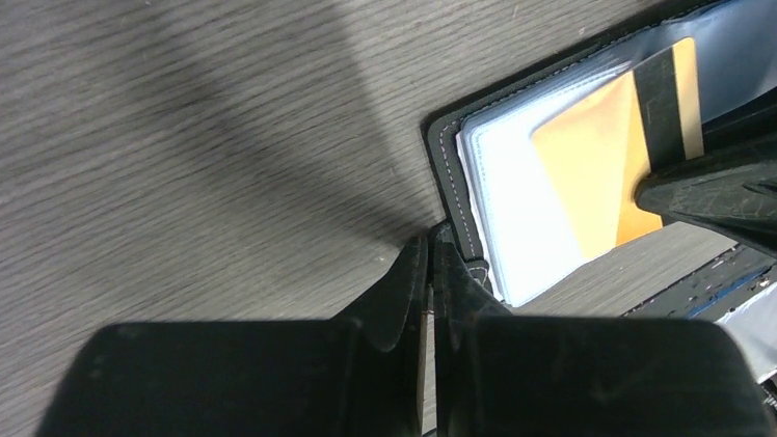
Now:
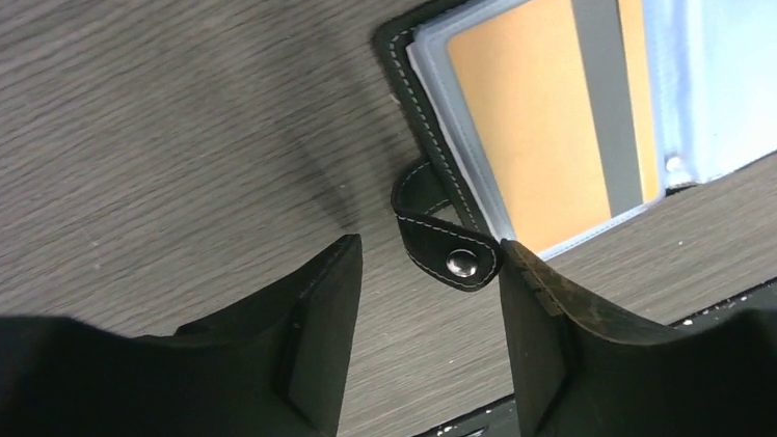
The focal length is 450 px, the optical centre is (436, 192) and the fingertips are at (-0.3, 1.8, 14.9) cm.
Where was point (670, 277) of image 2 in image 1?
[609, 293]
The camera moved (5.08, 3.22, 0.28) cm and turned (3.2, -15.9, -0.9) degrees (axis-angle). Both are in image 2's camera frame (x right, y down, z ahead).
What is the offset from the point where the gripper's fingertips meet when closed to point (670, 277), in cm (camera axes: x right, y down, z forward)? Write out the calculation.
Same point in image 1: (609, 293)
Lens distortion: small
Corrected for the turn = (609, 293) rotated by (-3.2, 15.9, 0.9) degrees = (777, 344)
Disparity in x = 777 - 670 = 107 px
Pixels from centre = 777 - 436 = 341 px
Depth = (focal length * move right - pixels from centre * move ahead) / disparity = (450 * 5.08 - 341 * 0.28) / 107 = (2286 - 95.48) / 107 = 2190.52 / 107 = 20.5 cm
Right of the camera = (x - centre x) * depth / focal length = (670 - 436) * 20.5 / 450 = 10.7 cm
Down from the camera = (y - centre y) * depth / focal length = (277 - 192) * 20.5 / 450 = 3.9 cm
Offset = (right, down, depth) - fingertips = (10.7, 3.9, 20.5) - (-0.3, 1.8, 14.9) = (11.0, 2.1, 5.6) cm
Between the fingers? no
